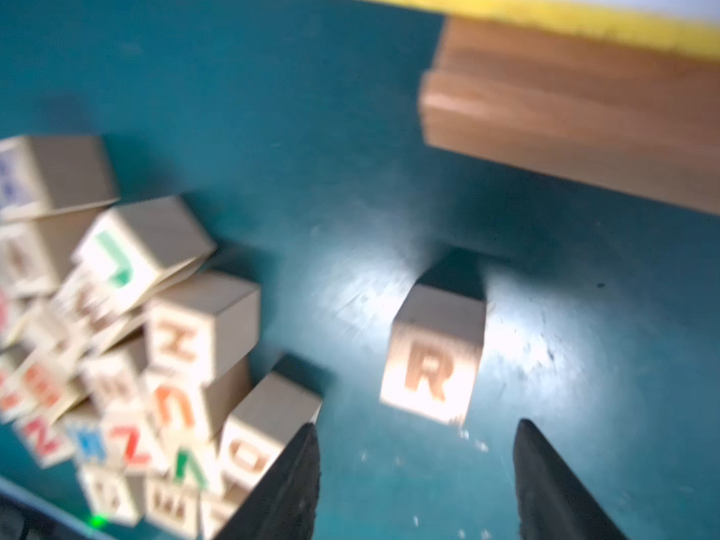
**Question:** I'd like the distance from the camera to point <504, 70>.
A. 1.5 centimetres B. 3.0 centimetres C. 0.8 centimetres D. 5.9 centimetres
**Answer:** D.

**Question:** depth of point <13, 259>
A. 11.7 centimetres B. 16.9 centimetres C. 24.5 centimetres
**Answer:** B.

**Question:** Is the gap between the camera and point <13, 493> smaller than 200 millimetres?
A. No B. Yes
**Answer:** A.

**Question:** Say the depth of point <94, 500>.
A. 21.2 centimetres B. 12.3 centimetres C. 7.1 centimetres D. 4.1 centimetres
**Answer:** A.

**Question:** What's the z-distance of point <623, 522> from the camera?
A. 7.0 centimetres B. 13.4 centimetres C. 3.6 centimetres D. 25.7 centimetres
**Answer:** B.

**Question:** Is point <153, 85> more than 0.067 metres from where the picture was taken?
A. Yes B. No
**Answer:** A.

